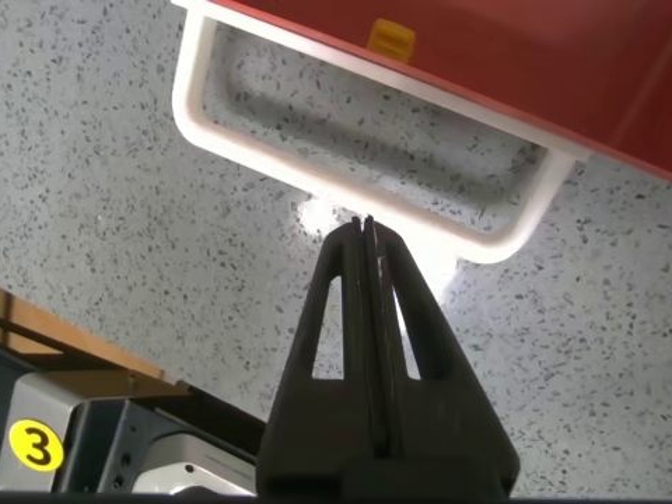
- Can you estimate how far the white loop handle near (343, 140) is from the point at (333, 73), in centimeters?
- 2.9cm
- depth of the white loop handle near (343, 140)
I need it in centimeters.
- 21.1cm
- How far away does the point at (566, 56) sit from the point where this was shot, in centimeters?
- 18.0cm
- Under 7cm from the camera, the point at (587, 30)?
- No
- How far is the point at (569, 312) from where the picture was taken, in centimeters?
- 21.5cm
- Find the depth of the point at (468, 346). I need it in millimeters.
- 232mm
